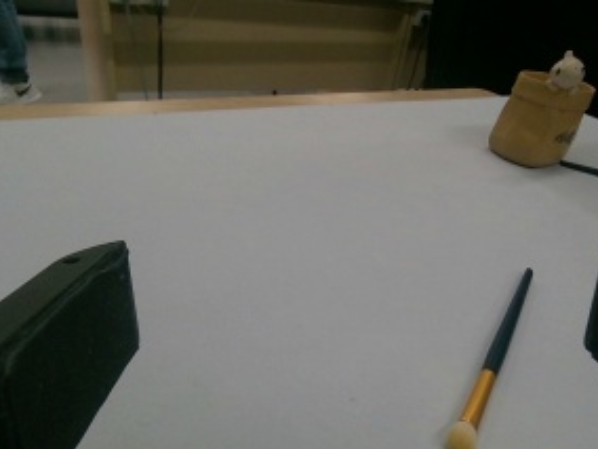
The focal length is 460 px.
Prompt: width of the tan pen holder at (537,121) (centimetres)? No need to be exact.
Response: ~7 centimetres.

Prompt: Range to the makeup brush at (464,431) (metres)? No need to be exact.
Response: ~0.18 metres.

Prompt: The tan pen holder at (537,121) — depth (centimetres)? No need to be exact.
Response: ~43 centimetres.

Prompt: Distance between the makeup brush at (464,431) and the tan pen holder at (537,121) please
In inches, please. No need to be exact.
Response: ~14 inches.

